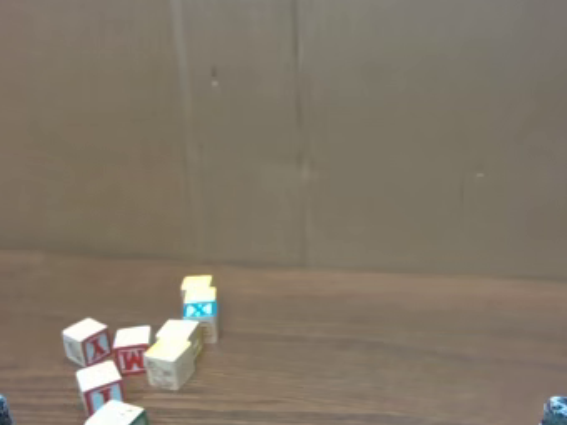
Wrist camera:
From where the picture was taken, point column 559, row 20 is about 505 mm away.
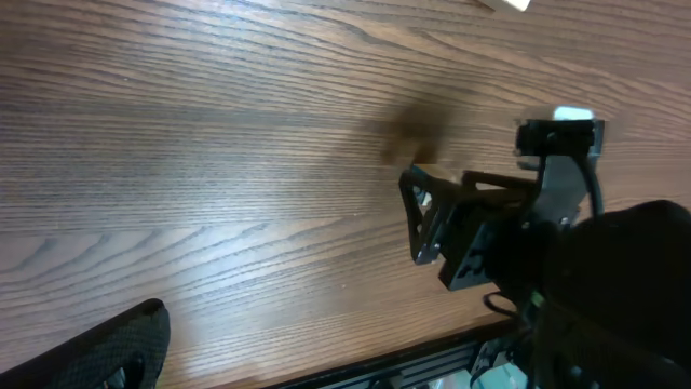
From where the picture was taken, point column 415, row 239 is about 265 mm away.
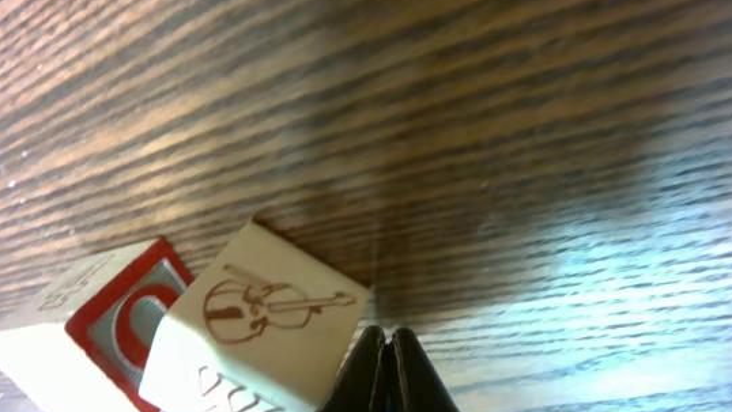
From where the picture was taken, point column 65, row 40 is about 86 mm away.
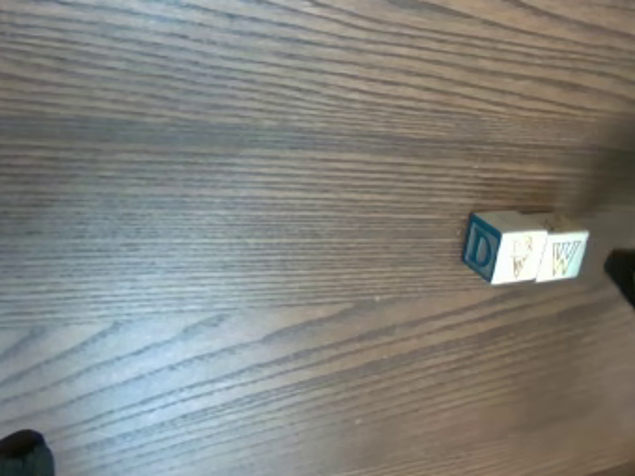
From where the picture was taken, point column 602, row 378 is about 433 mm away.
